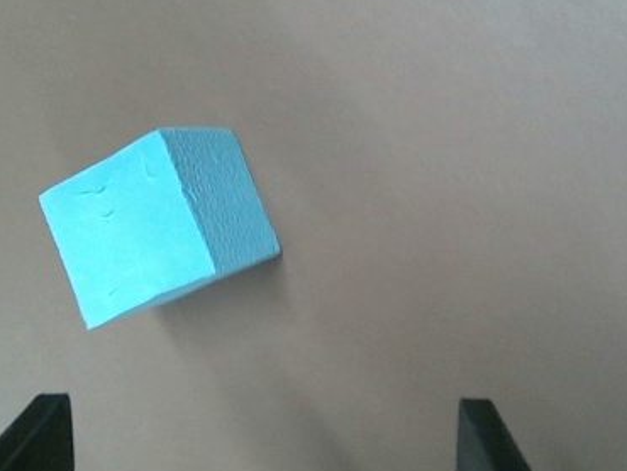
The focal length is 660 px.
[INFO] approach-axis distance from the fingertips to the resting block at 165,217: 8.2 cm.
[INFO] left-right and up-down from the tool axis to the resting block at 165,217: Left: 4.3 cm and up: 3.4 cm.
